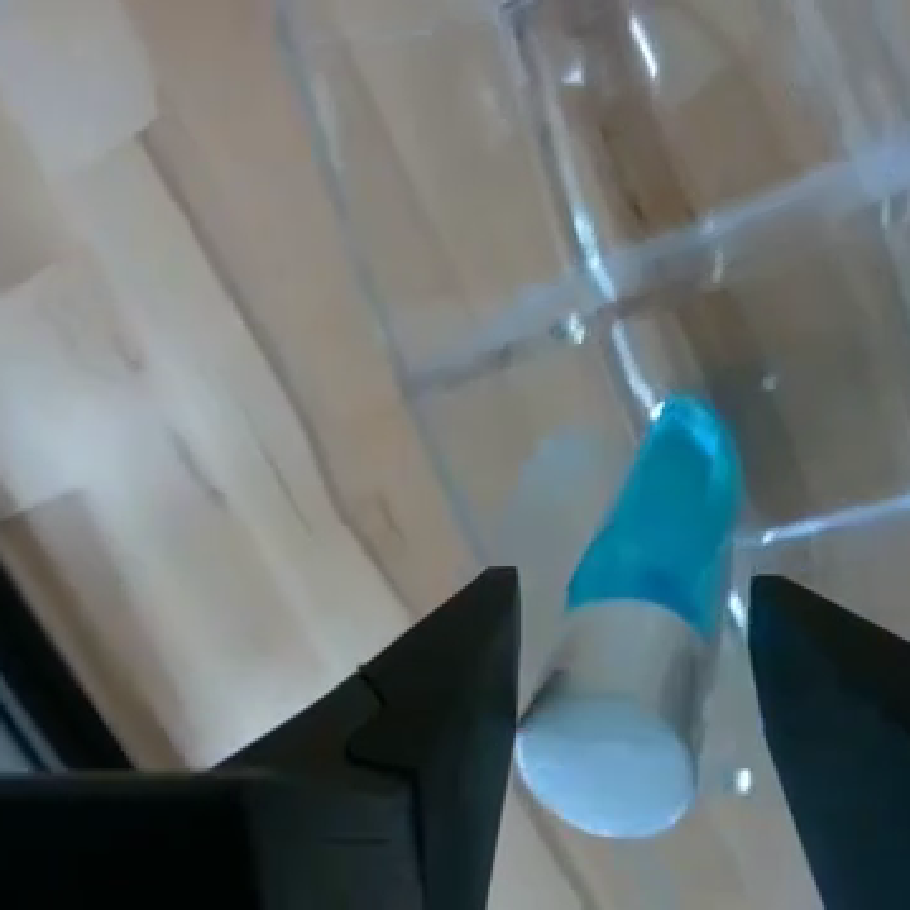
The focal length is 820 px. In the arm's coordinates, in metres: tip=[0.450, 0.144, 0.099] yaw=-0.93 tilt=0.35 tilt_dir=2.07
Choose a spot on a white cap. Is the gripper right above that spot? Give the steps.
White cap: pixel (612, 764)
Going straight down, the gripper lands at: (635, 606)
Gap right in the image ≈ 0.005 m (measured in the arm's xy plane; from this camera angle, the point appears left of the landing spot)
Gap up in the image ≈ -0.004 m
Image right, in the arm's axes = (cos(yaw), sin(yaw)) = (cos(-0.93), sin(-0.93)) = (0.598, -0.802)
Image up, in the arm's axes = (-sin(yaw), cos(yaw)) = (0.802, 0.598)
Move = gap right * image right + gap up * image up = 0.005 * (0.598, -0.802) + (-0.004) * (0.802, 0.598) = (0.000, -0.006) m
Goal = tip + move = (0.450, 0.144) + (0.000, -0.006) = (0.450, 0.138) m
Length of the move = sqrt(0.000^2 + (-0.006)^2) = 0.006 m
Lined up (within 0.02 m)? 0.006 < 0.02, so yes
